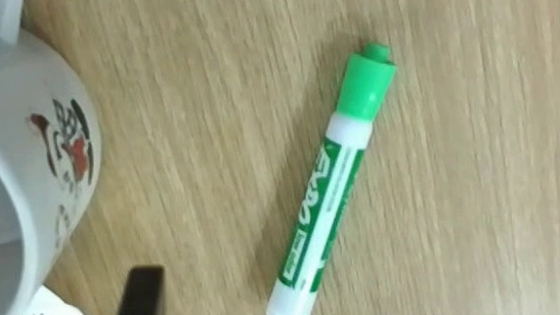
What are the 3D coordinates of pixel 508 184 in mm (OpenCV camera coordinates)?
(91, 11, 309)

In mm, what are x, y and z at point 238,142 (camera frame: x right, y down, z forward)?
(-17, -6, 291)

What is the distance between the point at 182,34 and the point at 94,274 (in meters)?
0.10

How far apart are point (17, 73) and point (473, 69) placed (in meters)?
0.17

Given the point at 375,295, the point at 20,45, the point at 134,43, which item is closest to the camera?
the point at 20,45

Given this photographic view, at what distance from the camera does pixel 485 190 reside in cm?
30.9

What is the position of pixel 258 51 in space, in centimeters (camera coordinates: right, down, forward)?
(-0.8, -3.9, 28.1)

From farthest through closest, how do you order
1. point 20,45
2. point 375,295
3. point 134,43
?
point 375,295 > point 134,43 > point 20,45

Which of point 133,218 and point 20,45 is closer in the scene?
point 20,45

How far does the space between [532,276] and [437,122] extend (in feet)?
0.27

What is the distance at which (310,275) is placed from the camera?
29.2 centimetres

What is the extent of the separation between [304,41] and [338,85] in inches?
0.84

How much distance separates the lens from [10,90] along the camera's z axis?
0.700 ft

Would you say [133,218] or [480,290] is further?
[480,290]

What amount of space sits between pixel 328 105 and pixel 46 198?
0.12 m

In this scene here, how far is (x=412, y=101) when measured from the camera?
0.29 metres

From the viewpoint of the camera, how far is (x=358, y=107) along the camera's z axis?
0.27m

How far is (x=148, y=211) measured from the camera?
0.30m

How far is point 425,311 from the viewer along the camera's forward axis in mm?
324

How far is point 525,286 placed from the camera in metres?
0.33

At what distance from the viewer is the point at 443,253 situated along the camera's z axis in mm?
316

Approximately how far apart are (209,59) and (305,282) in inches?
3.68
